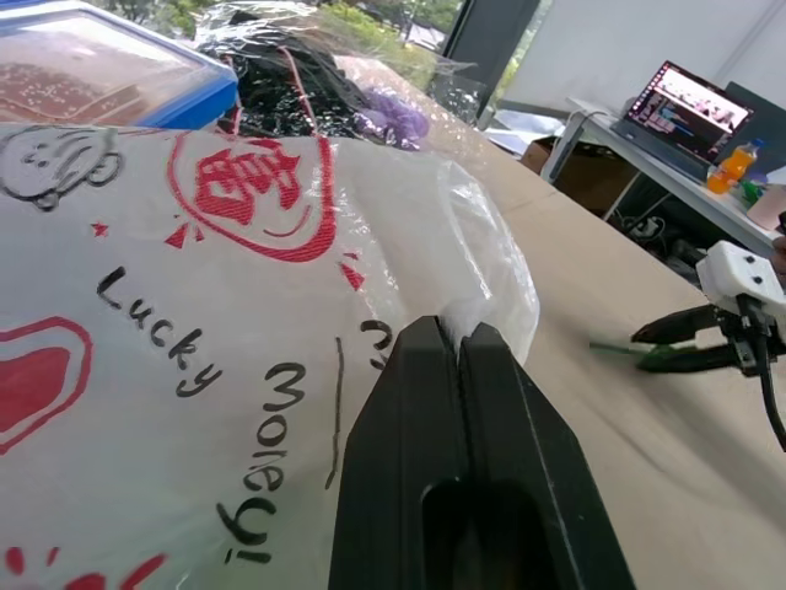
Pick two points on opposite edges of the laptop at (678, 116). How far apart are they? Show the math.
True size ≈ 25.5 cm
Opposite edges: (642, 92), (723, 148)
Size in the image = √((723 − 642)² + (148 − 92)²) = 98 px
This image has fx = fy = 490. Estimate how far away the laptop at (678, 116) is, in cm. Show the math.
Distance from the camera = focal length × true size / size in the image = 490 × 25.5 / 98 = 127.5 cm
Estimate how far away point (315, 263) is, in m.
0.122
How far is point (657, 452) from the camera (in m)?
0.313
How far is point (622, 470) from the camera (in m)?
0.291
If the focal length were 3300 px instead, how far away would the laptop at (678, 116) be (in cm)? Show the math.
Distance from the camera = focal length × true size / size in the image = 3300 × 25.5 / 98 = 858.7 cm
